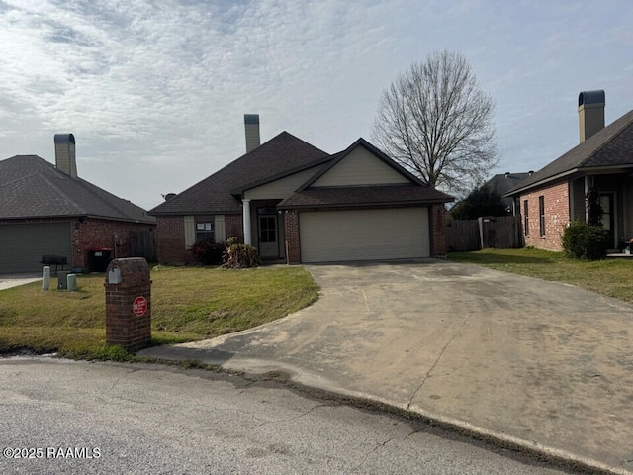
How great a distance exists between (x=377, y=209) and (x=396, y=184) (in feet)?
5.27

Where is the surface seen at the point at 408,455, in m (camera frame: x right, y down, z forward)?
(0.72, 1.70, 3.55)

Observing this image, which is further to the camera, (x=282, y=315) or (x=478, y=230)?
(x=478, y=230)

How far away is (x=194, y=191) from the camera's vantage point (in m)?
22.7

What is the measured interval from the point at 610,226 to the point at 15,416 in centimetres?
1963

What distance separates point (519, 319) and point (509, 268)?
733cm

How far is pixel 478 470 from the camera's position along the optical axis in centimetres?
331

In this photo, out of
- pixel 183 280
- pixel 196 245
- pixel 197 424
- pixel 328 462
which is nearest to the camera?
pixel 328 462

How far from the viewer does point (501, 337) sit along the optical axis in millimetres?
6520

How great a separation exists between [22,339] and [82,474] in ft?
17.8

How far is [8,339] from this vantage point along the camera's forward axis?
301 inches

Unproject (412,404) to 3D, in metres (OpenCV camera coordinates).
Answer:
(0.96, 1.66, 4.53)

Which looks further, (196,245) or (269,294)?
(196,245)

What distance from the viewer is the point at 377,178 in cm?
1894

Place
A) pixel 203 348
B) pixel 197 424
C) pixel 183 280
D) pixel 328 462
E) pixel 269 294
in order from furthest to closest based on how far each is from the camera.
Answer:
1. pixel 183 280
2. pixel 269 294
3. pixel 203 348
4. pixel 197 424
5. pixel 328 462

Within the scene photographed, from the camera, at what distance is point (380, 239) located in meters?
18.2

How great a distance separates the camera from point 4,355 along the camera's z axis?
7.14 meters

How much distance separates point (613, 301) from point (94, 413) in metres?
8.91

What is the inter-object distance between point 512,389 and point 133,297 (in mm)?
5309

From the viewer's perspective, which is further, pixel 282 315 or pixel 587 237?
pixel 587 237

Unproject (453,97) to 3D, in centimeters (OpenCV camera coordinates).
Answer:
(969, -990, 3222)

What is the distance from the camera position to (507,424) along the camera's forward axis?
402 centimetres

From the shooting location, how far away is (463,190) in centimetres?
3372
